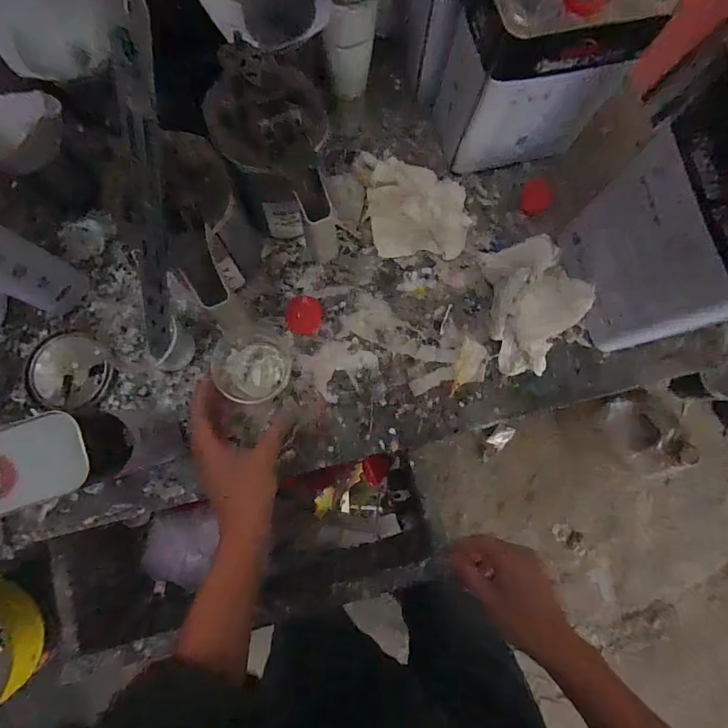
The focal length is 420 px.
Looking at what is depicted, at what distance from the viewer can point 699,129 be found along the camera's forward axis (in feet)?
1.025

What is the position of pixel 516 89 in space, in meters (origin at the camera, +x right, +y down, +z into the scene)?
(0.147, -0.265, 0.408)

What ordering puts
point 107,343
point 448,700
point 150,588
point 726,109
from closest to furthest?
point 726,109 → point 448,700 → point 107,343 → point 150,588

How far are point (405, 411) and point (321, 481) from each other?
0.815 ft

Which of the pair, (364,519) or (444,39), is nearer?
(444,39)

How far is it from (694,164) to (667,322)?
0.163 metres

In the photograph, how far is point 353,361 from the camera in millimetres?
491

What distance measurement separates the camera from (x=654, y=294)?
0.431 metres

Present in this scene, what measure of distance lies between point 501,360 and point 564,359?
82 mm

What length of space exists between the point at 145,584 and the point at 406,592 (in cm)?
39.4

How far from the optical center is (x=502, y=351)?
490 mm

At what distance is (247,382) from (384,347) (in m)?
0.161

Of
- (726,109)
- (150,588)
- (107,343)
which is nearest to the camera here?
(726,109)

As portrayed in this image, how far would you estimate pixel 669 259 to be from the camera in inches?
16.25

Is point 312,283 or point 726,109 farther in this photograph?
point 312,283

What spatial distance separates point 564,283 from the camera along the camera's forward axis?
0.480 metres

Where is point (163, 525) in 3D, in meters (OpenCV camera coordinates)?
(-0.291, 0.235, 0.612)

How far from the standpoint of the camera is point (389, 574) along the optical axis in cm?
52.1

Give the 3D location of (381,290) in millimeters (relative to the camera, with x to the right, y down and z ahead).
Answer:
(21, -88, 507)

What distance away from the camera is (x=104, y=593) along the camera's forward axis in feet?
1.883

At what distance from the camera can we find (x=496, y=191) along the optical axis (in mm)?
534

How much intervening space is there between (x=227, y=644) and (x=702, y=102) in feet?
1.777
